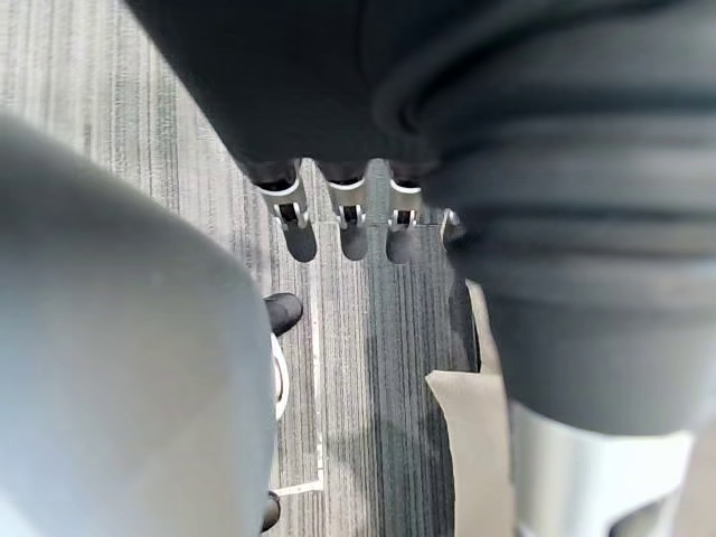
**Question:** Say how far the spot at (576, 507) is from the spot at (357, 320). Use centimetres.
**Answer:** 53.3 cm.

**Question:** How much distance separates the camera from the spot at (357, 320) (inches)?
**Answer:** 23.5 in.

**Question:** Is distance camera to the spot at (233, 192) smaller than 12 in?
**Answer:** No.

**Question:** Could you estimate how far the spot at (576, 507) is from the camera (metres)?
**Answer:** 0.069 m.

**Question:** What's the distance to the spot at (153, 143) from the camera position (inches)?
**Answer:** 21.4 in.

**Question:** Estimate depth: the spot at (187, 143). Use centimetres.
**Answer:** 55.4 cm.

